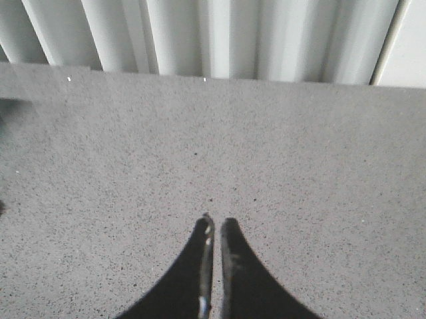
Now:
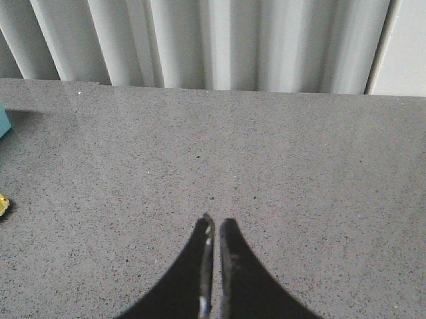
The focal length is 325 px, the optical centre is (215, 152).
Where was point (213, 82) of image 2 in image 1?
[212, 69]
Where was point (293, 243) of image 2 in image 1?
[294, 250]
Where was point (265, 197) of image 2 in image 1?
[265, 199]
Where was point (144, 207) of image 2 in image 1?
[140, 209]
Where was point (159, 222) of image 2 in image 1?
[155, 227]
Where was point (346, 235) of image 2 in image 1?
[349, 242]
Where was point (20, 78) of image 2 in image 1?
[6, 61]
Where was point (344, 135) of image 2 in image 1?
[348, 131]
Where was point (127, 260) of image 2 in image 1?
[122, 268]
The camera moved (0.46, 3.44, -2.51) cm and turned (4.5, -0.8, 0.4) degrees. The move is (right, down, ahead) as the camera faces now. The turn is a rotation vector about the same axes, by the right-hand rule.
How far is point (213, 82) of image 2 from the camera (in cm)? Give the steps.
Same point in image 1: (212, 69)
Lens distortion: small
Without the rotation = (212, 69) rotated by (-4.5, 0.8, -0.4) degrees = (216, 96)
Parallax in y = 96 - 82 = 14 px
Pixels from centre = 96 - 152 = -56 px
Depth = (focal length · move down - pixels from centre · move ahead) / parallax = (325 · 3.44 - (-56) · (-2.51)) / 14 = (1118 - 140.56) / 14 = 977.44 / 14 = 69.8 cm
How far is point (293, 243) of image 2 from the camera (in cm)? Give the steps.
Same point in image 1: (294, 250)
Lens distortion: small
Without the rotation = (294, 250) rotated by (-4.5, 0.8, -0.4) degrees = (302, 278)
Parallax in y = 278 - 243 = 35 px
Pixels from centre = 278 - 152 = 126 px
Depth = (focal length · move down - pixels from centre · move ahead) / parallax = (325 · 3.44 - 126 · (-2.51)) / 35 = (1118 - (-316.26)) / 35 = 1434.26 / 35 = 41.0 cm
